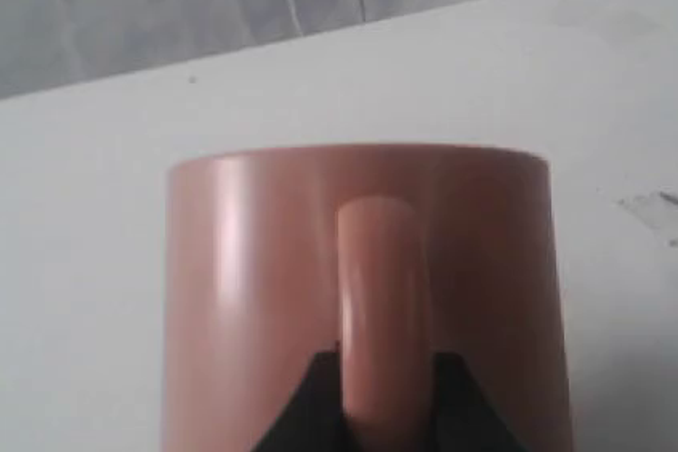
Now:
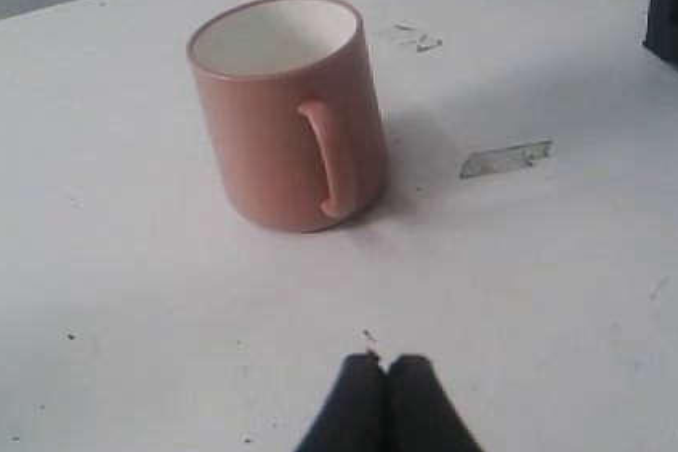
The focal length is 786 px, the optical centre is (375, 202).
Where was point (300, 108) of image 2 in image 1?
out of view
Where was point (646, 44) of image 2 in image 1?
out of view
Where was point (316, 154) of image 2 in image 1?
out of view
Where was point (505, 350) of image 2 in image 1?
out of view
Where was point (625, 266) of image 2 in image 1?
out of view
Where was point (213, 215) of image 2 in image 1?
out of view
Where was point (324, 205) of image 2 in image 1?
out of view
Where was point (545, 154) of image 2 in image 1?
out of view
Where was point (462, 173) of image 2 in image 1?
out of view
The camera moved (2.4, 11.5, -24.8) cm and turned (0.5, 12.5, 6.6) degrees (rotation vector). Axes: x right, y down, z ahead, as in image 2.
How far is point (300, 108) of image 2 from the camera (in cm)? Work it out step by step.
In image 1: out of view, so can't triangulate
Estimated depth ≈ 33.3 cm
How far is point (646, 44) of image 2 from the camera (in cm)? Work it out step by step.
In image 1: out of view, so can't triangulate
Estimated depth ≈ 48.2 cm
